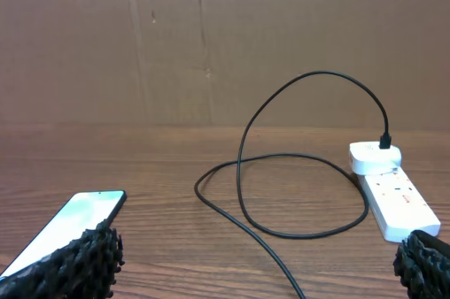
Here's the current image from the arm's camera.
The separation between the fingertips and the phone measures 0.375m.
